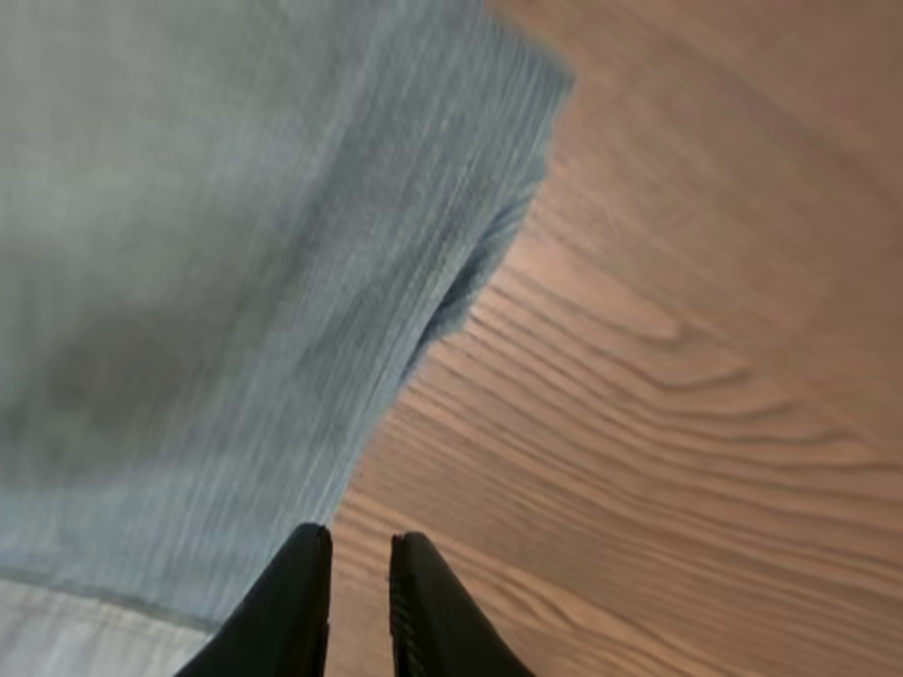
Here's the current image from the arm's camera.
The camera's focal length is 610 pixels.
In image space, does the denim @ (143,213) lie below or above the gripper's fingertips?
above
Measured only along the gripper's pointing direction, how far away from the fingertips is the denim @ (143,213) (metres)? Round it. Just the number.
0.13
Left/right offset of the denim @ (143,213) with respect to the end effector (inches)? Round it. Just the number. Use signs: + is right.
-3
